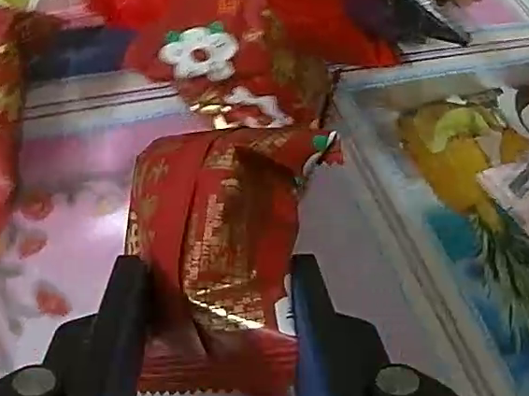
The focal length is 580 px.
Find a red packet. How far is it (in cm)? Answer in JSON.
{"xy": [213, 213], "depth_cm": 11.3}
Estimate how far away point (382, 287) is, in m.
0.151
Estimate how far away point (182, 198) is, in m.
0.117
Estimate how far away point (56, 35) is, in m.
0.181
